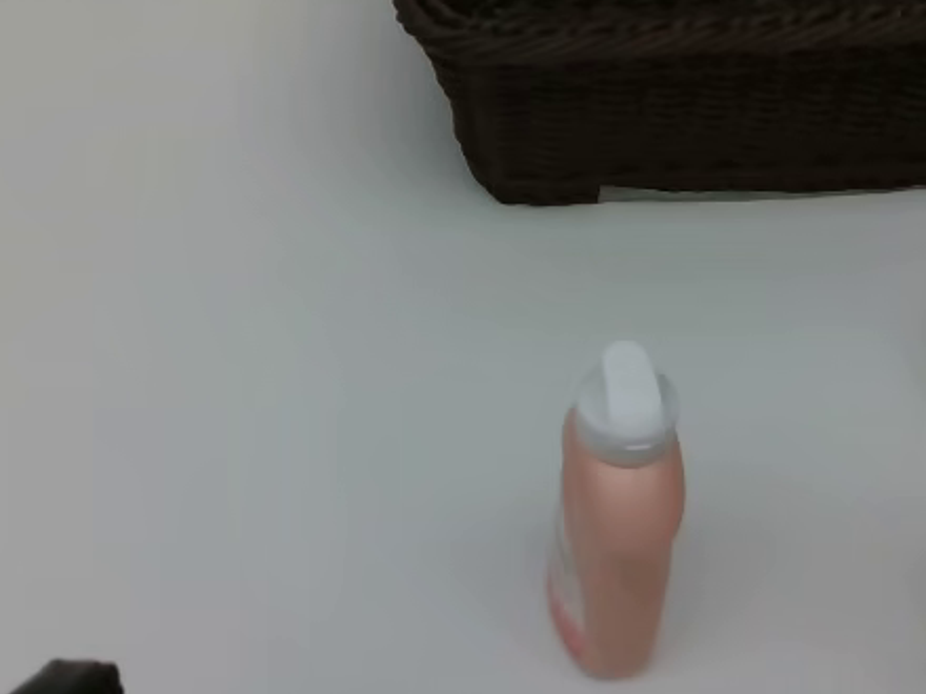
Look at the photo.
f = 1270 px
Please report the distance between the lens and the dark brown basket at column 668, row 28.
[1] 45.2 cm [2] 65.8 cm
1
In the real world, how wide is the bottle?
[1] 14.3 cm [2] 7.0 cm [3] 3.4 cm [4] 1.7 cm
3
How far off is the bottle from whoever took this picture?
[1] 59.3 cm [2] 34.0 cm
2
